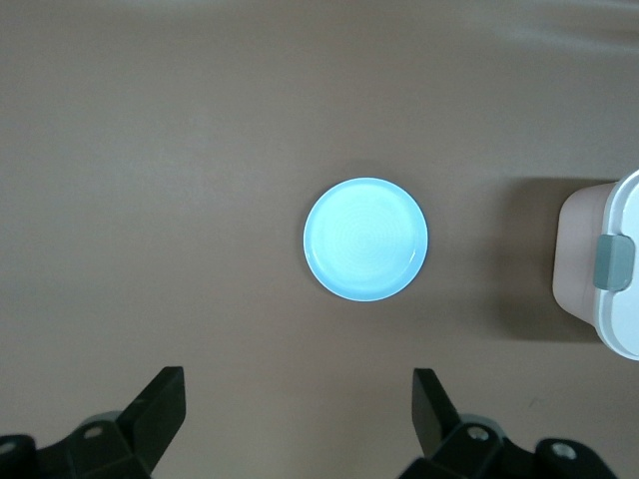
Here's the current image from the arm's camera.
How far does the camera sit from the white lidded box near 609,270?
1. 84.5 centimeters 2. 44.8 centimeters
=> 2.
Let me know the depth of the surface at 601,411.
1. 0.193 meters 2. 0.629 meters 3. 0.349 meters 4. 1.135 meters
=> 2.
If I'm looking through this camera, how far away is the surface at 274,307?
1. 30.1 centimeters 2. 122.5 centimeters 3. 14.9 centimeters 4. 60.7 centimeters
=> 4.
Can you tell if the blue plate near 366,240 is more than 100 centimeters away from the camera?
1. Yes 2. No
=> 2.
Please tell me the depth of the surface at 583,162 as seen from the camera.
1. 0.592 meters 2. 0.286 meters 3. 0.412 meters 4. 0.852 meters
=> 1.
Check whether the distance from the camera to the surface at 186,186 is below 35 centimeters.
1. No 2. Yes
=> 1.
